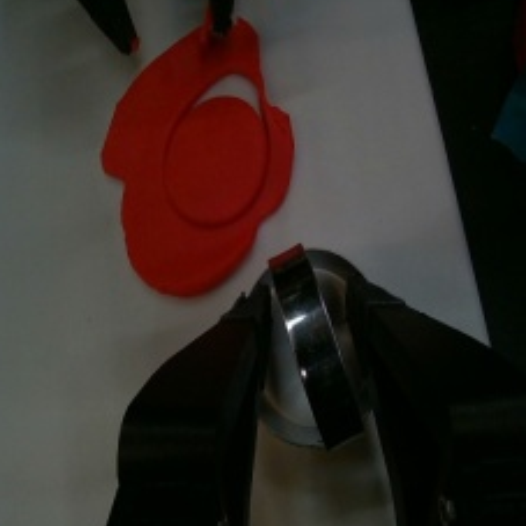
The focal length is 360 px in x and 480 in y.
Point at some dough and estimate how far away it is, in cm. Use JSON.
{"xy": [198, 172], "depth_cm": 16.3}
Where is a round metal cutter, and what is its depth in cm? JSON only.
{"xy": [307, 369], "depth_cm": 10.4}
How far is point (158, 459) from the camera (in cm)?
7.0
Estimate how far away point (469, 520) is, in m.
0.065
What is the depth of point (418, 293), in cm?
14.8
